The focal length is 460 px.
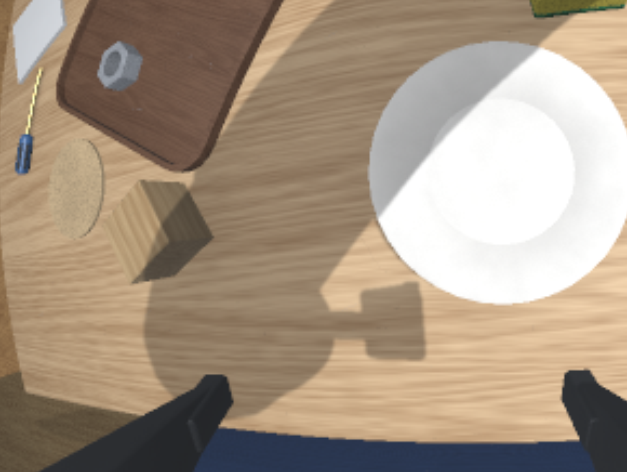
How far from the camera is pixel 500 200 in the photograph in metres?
0.273

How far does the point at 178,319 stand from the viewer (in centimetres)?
39.2

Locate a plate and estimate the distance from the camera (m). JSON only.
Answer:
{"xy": [500, 172], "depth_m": 0.273}

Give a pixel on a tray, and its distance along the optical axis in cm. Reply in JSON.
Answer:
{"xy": [178, 37], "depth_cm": 38.2}

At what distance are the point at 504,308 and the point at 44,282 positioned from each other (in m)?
0.489

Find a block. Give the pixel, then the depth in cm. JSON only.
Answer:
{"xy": [156, 230], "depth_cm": 32.5}

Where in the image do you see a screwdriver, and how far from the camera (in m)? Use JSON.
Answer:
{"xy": [27, 139], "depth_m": 0.474}

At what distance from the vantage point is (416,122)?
0.288m

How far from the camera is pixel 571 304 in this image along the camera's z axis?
25.8 centimetres

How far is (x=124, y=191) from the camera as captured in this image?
415 millimetres

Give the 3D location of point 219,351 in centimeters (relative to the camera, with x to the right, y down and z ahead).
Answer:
(-8.1, 9.4, 37.5)

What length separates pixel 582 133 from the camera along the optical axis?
24.5 centimetres

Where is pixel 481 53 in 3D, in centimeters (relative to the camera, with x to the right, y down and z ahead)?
(10.0, -11.9, 26.6)

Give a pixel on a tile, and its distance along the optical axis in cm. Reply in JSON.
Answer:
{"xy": [39, 27], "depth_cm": 48.2}

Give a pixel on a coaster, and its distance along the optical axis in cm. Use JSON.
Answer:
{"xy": [76, 189], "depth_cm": 44.3}

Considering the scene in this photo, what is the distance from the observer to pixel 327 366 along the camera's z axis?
0.333 meters

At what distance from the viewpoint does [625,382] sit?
0.795ft
